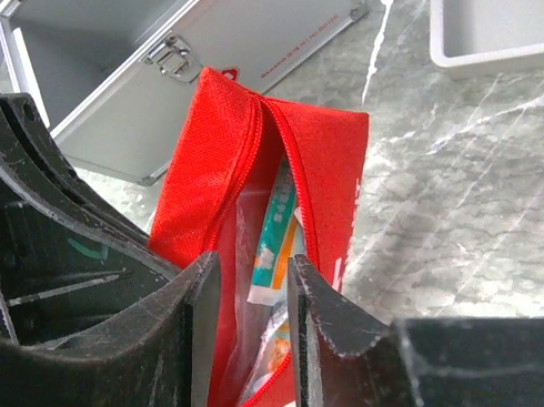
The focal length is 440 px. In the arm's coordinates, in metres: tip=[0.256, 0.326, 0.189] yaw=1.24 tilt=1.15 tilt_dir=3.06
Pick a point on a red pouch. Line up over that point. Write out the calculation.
Red pouch: pixel (238, 132)
Going straight down, the gripper lands at: (333, 270)
Offset right in the image ≈ -0.014 m
Offset up in the image ≈ 0.050 m
Image right, in the arm's axes = (cos(yaw), sin(yaw)) = (cos(1.24), sin(1.24)) = (0.325, 0.946)
Image up, in the arm's axes = (-sin(yaw), cos(yaw)) = (-0.946, 0.325)
Move = offset right × image right + offset up × image up = -0.014 × (0.325, 0.946) + 0.050 × (-0.946, 0.325) = (-0.052, 0.003) m
New position = tip + move = (0.256, 0.326) + (-0.052, 0.003) = (0.204, 0.329) m
Distance to move = √((-0.052)² + 0.003²) = 0.052 m
Already lined up (within 0.02 m)? 0.052 ≥ 0.02, so no
